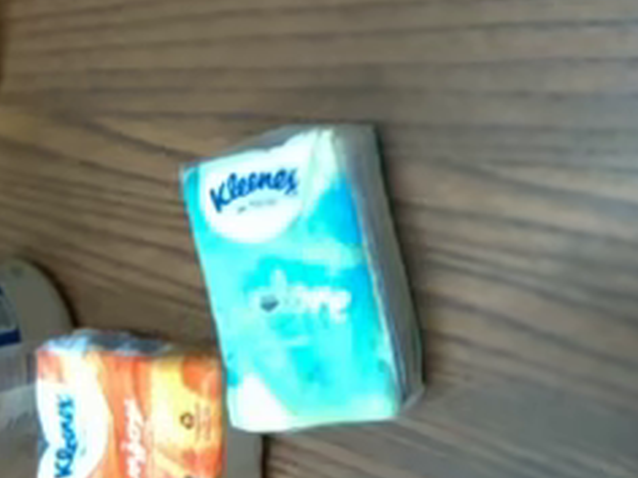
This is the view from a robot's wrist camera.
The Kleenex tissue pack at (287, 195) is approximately 5.1 cm in width.
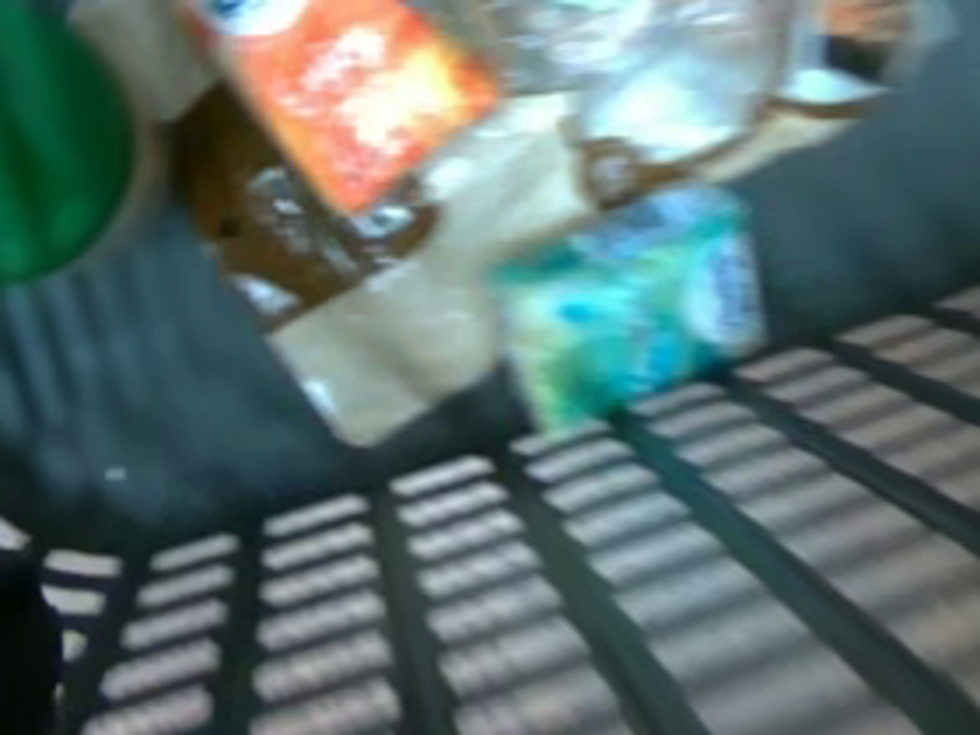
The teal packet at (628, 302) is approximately 5.3 cm in width.
